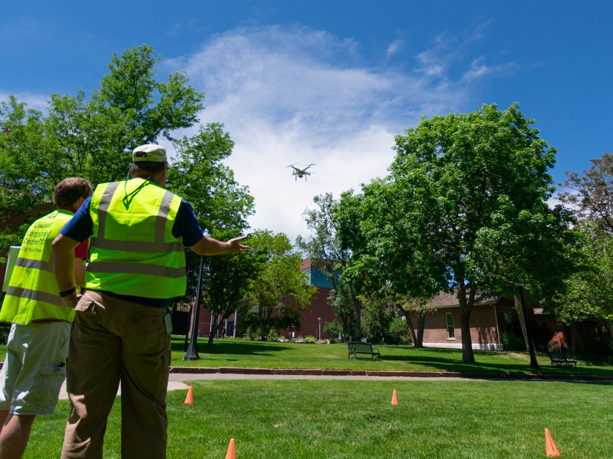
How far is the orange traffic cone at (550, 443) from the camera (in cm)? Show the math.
Edge pixels: (545, 428), (558, 456)
Physical size ~ 37.1 cm
Size in the image = sqrt((558 - 545)**2 + (456 - 428)**2) = 31 px
Focal length ~ 430 px
Distance from the camera = focal length * physical size / size in the image = 430 * 37.1 / 31 = 514.6 cm
